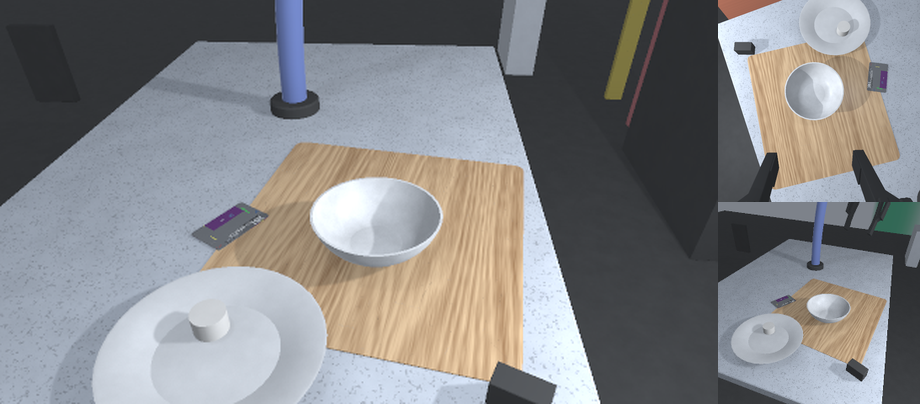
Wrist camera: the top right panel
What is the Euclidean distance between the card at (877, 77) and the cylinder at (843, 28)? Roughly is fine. 172 mm
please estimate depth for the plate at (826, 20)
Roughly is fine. 480 mm
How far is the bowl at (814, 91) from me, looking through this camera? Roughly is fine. 444 mm
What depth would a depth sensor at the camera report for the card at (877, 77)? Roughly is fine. 459 mm
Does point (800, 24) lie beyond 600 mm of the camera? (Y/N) N
